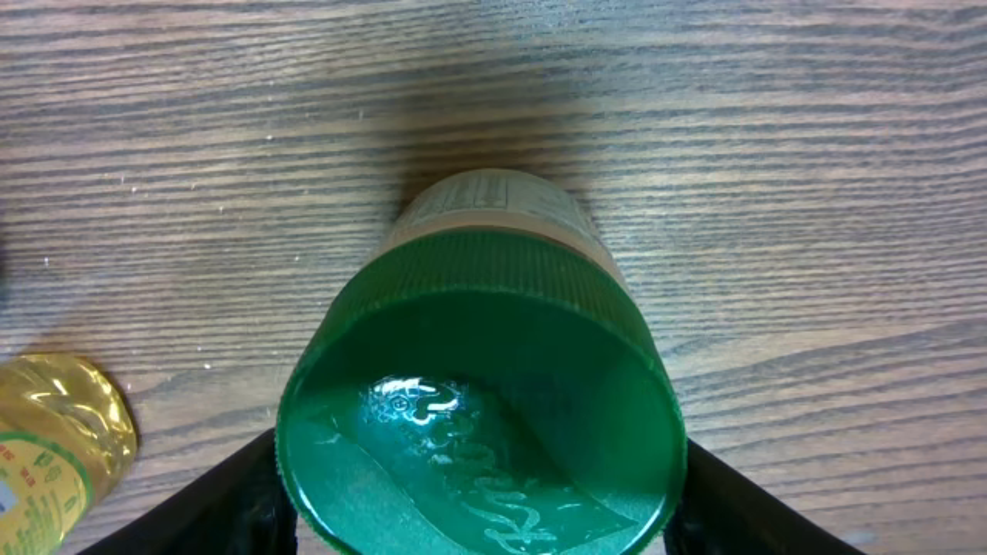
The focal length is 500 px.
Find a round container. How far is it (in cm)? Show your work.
Position in the image: (481, 433)
Edges: (299, 362), (659, 362)
Size in pixels = 659 - 299 = 360 px
Real size: about 5.0 cm
Distance from the camera = focal length * real size / size in pixels = 500 * 5.0 / 360 = 6.9 cm
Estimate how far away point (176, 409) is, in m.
0.183
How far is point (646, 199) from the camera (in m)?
0.146
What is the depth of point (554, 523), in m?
0.078
